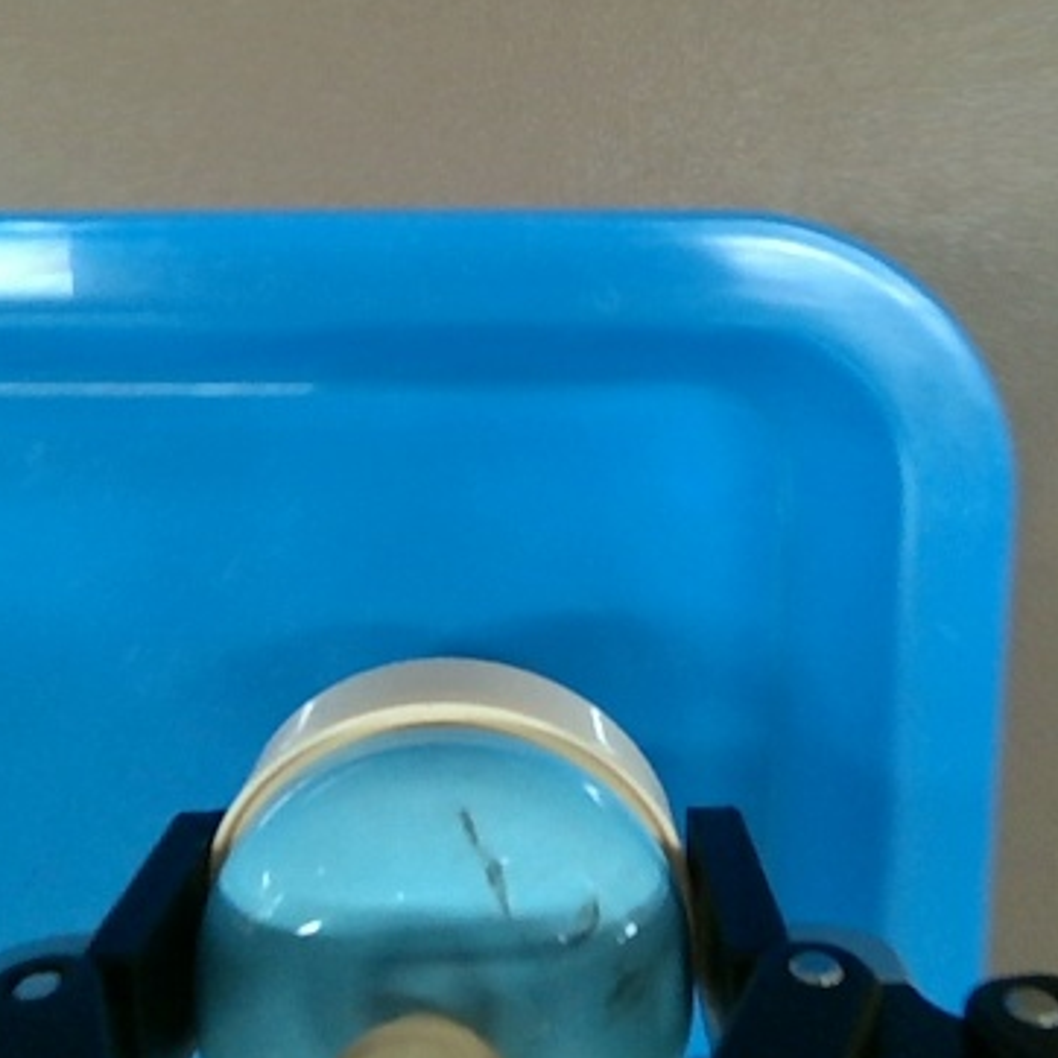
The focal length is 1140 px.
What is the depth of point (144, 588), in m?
0.18
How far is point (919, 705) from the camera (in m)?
0.15
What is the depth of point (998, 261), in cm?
16.8
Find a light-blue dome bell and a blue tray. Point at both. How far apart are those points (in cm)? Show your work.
Light-blue dome bell: at (448, 936), depth: about 11.4 cm
Blue tray: at (170, 498), depth: about 17.4 cm
Difference across the image: about 6.3 cm
Depth difference = 17.4 - 11.4 = 6.0 cm
Total distance = sqrt(difference across the image^2 + depth difference^2) = sqrt(6.3^2 + 6.0^2) = 8.7 cm
